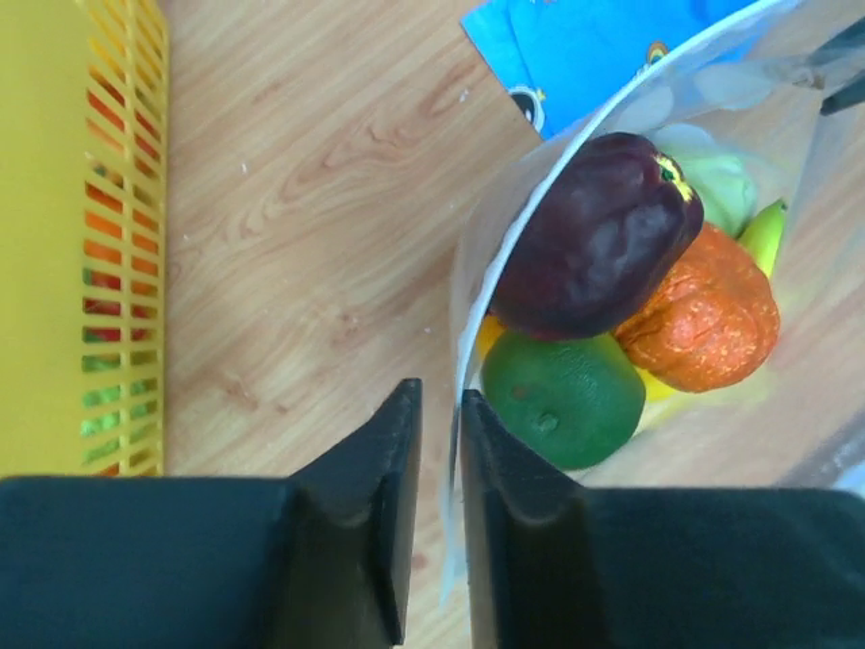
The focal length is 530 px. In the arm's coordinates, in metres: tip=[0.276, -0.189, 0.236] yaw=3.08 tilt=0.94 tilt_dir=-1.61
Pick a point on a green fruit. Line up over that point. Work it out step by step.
Green fruit: pixel (569, 398)
Where the gripper would land: (450, 378)
Offset right in the picture ≈ 0.052 m
Offset up in the picture ≈ -0.004 m
Picture right, in the arm's axes = (cos(yaw), sin(yaw)) = (cos(3.08), sin(3.08)) = (-0.998, 0.062)
Picture up, in the arm's axes = (-sin(yaw), cos(yaw)) = (-0.062, -0.998)
Move = offset right × picture right + offset up × picture up = 0.052 × (-0.998, 0.062) + (-0.004) × (-0.062, -0.998) = (-0.052, 0.007) m
Goal = tip + move = (0.276, -0.189) + (-0.052, 0.007) = (0.224, -0.182) m
Length of the move = √((-0.052)² + 0.007²) = 0.052 m
Lined up already (within 0.02 m)? 0.052 ≥ 0.02, so no
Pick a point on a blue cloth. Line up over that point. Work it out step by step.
Blue cloth: pixel (562, 54)
Where the gripper would land: (450, 378)
Offset right in the picture ≈ 0.075 m
Offset up in the picture ≈ 0.231 m
Picture right, in the arm's axes = (cos(yaw), sin(yaw)) = (cos(3.08), sin(3.08)) = (-0.998, 0.062)
Picture up, in the arm's axes = (-sin(yaw), cos(yaw)) = (-0.062, -0.998)
Move = offset right × picture right + offset up × picture up = 0.075 × (-0.998, 0.062) + 0.231 × (-0.062, -0.998) = (-0.089, -0.226) m
Goal = tip + move = (0.276, -0.189) + (-0.089, -0.226) = (0.187, -0.415) m
Length of the move = √((-0.089)² + (-0.226)²) = 0.243 m
Lined up already (within 0.02 m)? 0.243 ≥ 0.02, so no
